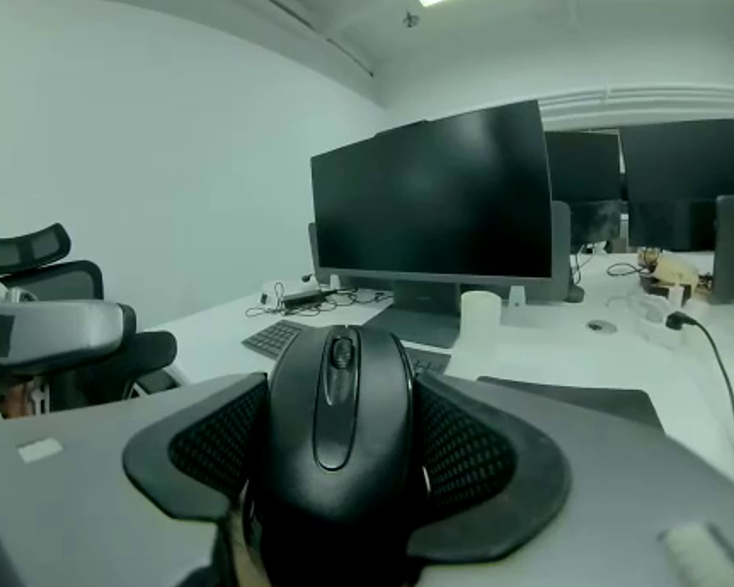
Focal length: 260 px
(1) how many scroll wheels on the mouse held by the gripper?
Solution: Just one
(2) What's the distance to the mouse at (336,402) from the camera position? Use a full sentence.
Solution: The estimated depth of the mouse at (336,402) from the camera is 0.3 ft.
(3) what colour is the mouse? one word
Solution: Black
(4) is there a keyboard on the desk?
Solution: Yes, partly behind the mouse
(5) farther from camera: the point at (319,80) or the point at (281,48)? Use a full sentence.
Solution: Checking the point at (319,80) against the point at (281,48), the farther from the camera turns out to be the point at (319,80).
(6) Estimate how far from the lens the point at (315,150) is. Use a full sentence.
Solution: The range from the camera to the point at (315,150) is 6.7 ft.
